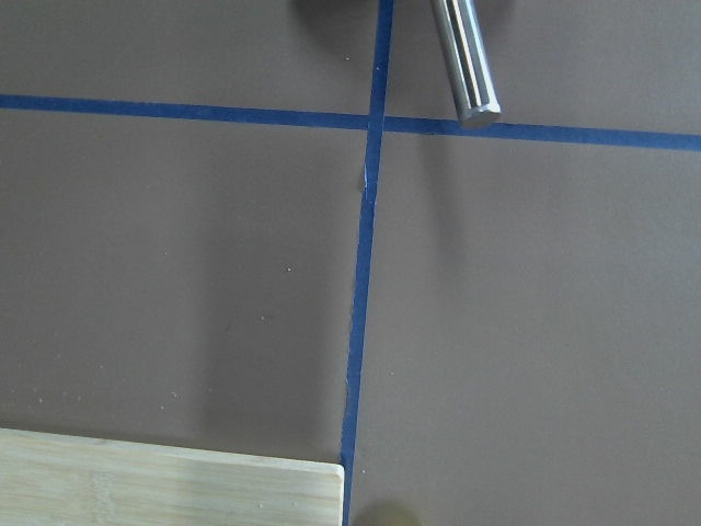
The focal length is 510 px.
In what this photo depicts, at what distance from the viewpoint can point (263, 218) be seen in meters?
0.35

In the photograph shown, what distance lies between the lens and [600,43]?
327 millimetres

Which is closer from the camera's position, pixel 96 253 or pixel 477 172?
pixel 477 172

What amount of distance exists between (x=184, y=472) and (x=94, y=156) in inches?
9.21

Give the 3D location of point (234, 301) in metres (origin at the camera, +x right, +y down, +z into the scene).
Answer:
(-0.083, 0.029, 0.360)

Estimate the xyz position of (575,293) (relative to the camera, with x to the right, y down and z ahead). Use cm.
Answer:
(14.8, 2.1, 33.6)

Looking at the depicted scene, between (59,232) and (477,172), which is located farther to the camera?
(59,232)

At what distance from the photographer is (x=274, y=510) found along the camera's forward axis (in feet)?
1.15

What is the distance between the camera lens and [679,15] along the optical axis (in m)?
0.32

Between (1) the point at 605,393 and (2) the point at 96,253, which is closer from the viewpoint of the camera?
(1) the point at 605,393

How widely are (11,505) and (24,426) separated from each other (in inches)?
2.18

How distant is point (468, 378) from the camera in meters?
0.34

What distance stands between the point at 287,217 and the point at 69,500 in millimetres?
257

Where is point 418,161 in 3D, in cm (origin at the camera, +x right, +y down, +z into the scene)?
(4.5, -6.7, 34.2)

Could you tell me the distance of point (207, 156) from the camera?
0.36 meters

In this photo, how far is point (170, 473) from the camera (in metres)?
0.35

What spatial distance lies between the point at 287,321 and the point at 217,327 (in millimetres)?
51

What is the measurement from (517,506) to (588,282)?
0.527ft

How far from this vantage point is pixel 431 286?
0.34m

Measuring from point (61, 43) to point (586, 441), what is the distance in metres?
0.46

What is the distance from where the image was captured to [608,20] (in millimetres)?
326
